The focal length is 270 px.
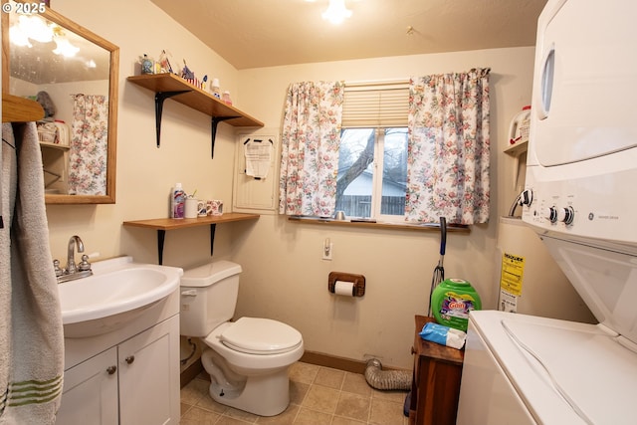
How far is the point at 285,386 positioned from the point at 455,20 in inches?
93.6

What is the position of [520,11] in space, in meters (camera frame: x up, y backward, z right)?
(1.06, -1.44, 1.06)

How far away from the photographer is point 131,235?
1482mm

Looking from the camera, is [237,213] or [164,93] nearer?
[164,93]

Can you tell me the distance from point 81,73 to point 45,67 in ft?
0.43

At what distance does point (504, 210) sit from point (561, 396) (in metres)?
1.48

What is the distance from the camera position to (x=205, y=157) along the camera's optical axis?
78.8 inches

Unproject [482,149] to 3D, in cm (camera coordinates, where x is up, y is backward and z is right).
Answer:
(40, -176, 106)

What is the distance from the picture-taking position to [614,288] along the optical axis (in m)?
0.69

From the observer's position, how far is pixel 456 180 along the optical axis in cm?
181

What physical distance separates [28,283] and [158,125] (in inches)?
50.4

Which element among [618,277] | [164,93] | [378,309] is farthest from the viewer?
[378,309]

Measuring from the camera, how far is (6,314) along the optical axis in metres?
0.47

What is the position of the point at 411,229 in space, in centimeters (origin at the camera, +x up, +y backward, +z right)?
(-12, -194, 66)

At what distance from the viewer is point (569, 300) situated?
119 centimetres

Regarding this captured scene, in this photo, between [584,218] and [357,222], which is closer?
[584,218]

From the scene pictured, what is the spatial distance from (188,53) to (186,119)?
43 centimetres

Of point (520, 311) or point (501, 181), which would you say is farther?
point (501, 181)

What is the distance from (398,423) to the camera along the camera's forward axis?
1624 mm

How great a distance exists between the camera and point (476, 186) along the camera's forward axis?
1791mm

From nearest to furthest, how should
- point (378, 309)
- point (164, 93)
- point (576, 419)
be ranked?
point (576, 419), point (164, 93), point (378, 309)

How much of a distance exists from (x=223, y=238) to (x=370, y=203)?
48.5 inches

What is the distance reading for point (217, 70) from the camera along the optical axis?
2.06 m
